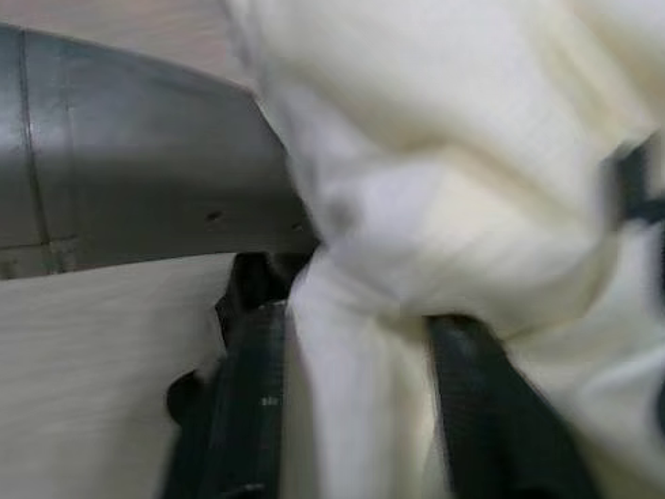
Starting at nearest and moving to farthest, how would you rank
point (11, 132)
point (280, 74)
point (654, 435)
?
1. point (654, 435)
2. point (280, 74)
3. point (11, 132)

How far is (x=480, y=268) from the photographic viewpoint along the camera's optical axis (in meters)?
0.085

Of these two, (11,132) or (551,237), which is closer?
(551,237)

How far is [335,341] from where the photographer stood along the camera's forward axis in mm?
96

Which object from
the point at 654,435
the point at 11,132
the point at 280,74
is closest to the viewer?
the point at 654,435

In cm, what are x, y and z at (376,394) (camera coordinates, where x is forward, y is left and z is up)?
(9.4, -0.7, -2.5)

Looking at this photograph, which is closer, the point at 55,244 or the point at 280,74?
the point at 280,74

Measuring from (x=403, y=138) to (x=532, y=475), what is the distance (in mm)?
53

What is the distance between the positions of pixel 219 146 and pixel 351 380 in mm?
119

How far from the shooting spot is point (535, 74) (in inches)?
3.41

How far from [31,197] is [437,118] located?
0.421ft

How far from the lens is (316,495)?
0.088 meters

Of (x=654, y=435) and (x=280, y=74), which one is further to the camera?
(x=280, y=74)

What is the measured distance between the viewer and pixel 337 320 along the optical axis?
0.097 meters

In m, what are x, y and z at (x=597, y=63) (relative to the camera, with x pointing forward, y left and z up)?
(0.093, -0.044, 0.031)

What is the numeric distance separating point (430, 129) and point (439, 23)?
1.7 cm

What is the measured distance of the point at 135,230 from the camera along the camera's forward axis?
0.189 metres

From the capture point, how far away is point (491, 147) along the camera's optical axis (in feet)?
0.279

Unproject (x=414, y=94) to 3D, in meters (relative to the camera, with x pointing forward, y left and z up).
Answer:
(0.088, -0.013, 0.024)

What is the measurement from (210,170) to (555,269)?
0.437ft

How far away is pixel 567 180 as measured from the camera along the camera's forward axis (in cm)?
8.4

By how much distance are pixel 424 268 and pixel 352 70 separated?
35 mm

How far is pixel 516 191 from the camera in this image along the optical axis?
0.283 ft
